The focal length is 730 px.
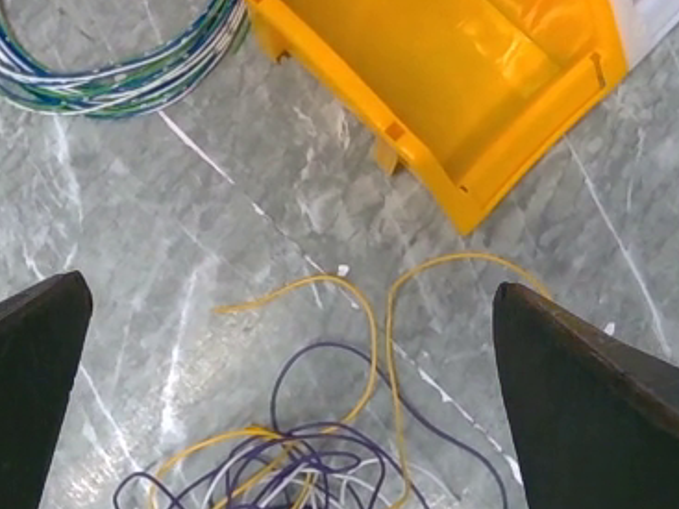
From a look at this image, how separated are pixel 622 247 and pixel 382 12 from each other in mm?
182

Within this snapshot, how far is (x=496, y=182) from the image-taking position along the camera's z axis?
0.36 m

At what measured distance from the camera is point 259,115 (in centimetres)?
39.6

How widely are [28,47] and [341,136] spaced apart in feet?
0.61

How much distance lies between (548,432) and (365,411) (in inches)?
10.77

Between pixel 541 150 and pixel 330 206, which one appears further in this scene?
pixel 330 206

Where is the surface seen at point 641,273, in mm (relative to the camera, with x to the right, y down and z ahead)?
(159, 9, 387)

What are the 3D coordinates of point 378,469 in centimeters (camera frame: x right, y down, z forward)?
(2.0, 11.0, 38.2)

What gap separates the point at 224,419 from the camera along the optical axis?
0.39 meters

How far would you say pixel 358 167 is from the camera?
1.291 feet

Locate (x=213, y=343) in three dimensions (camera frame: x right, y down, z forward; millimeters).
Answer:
(-67, 47, 388)

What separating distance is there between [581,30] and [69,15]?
0.28 metres

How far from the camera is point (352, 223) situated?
1.284ft

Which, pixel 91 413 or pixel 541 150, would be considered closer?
pixel 541 150

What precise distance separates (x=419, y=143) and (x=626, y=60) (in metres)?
0.13

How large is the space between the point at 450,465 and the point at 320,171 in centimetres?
16.8

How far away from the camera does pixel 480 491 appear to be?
0.38 m

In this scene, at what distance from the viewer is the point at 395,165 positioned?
383mm

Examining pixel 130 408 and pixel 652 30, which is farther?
pixel 130 408

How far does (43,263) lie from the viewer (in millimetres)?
392

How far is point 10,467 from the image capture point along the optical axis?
0.11 metres
